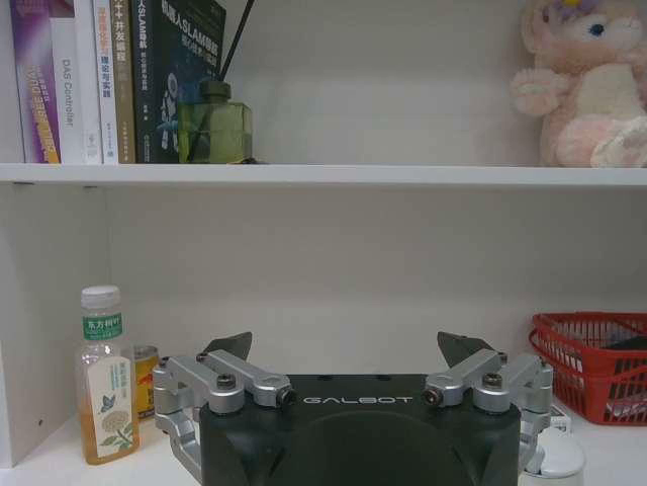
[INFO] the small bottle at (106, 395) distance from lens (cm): 46
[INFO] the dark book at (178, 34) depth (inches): 20
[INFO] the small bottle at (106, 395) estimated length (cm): 21
